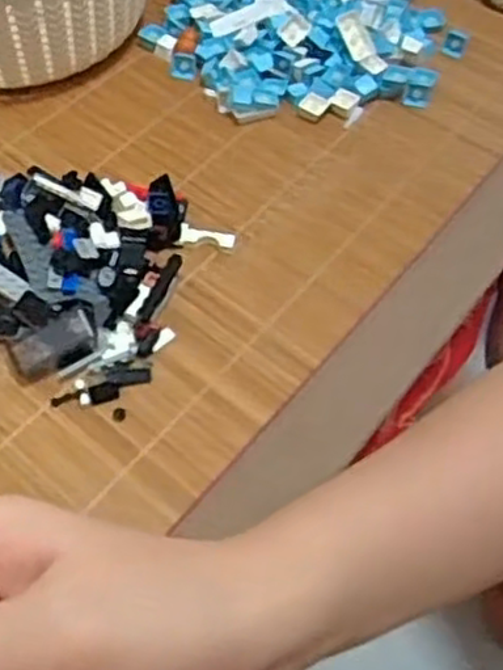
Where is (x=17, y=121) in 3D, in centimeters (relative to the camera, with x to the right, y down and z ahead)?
(-17.0, -15.4, 62.3)

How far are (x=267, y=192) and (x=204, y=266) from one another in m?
0.075

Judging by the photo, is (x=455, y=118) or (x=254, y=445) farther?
(x=455, y=118)

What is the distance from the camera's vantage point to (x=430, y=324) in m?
0.533

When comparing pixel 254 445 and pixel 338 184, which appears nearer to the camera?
pixel 254 445

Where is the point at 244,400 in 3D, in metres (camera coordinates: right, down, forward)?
(-0.004, 0.035, 0.506)

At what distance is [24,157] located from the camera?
23.62 inches

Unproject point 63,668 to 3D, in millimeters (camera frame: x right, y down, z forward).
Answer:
(-48, 83, 244)

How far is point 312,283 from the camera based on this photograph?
1.798 ft

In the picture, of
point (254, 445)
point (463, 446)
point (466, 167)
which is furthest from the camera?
point (466, 167)

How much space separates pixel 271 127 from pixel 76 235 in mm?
166

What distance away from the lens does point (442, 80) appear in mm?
652

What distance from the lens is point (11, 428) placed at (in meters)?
0.491

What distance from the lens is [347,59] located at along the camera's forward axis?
64.7 centimetres

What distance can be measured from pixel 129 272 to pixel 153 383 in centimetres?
7.2

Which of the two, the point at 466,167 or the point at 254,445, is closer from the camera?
the point at 254,445

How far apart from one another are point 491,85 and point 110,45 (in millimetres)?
295

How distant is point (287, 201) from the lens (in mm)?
583

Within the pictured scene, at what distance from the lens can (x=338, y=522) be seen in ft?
0.992

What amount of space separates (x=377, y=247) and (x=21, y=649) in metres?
0.376

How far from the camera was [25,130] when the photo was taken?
24.29 inches

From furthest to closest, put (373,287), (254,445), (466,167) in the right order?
(466,167), (373,287), (254,445)
